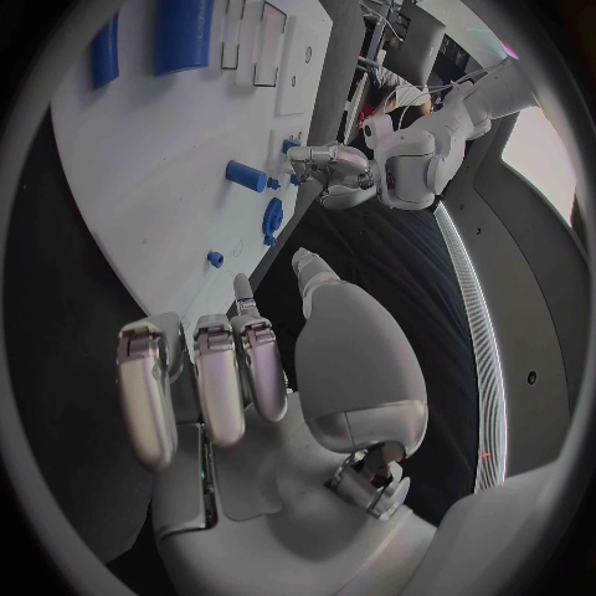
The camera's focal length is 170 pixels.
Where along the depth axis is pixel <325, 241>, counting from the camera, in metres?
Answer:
Roughly 0.965 metres from the viewpoint.
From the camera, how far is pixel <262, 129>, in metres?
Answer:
Looks like 0.160 metres.
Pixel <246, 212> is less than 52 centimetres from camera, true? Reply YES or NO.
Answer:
YES
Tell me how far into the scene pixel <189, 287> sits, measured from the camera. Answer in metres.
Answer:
Around 0.148 metres.
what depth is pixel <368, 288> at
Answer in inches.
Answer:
35.2 inches or so.
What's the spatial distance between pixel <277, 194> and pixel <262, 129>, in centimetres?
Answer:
13.4 centimetres or so.
